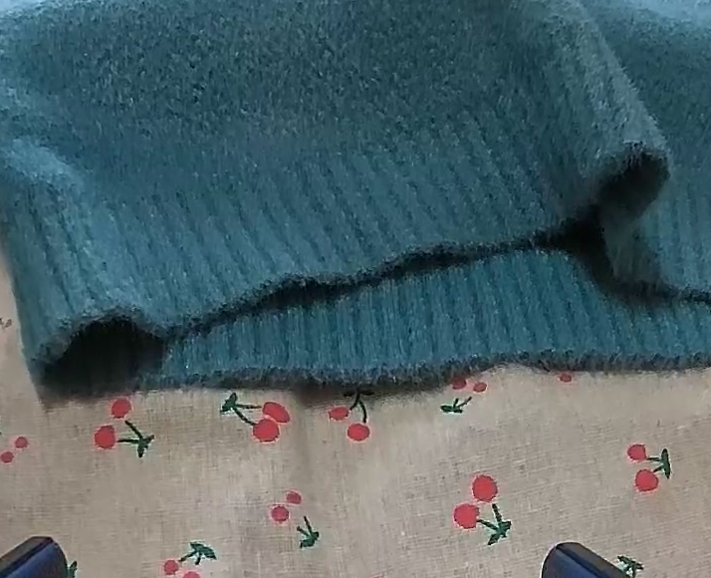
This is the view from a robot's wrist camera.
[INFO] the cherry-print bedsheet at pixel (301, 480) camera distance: 0.181 m
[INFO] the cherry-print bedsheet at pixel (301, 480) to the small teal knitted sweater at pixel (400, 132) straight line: 0.125 m
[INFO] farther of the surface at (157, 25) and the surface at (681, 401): the surface at (157, 25)
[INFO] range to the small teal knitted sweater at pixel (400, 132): 0.249 m
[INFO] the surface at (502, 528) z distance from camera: 0.167 m
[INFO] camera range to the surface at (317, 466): 0.185 m
